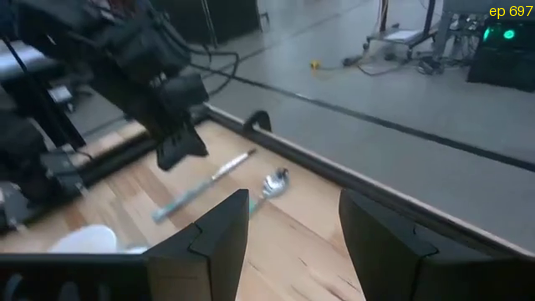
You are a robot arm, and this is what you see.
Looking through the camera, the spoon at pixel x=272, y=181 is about 460 mm away.
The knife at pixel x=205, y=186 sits 410 mm from the gripper's fingertips.
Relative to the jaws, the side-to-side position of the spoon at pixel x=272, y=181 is 5 mm left.
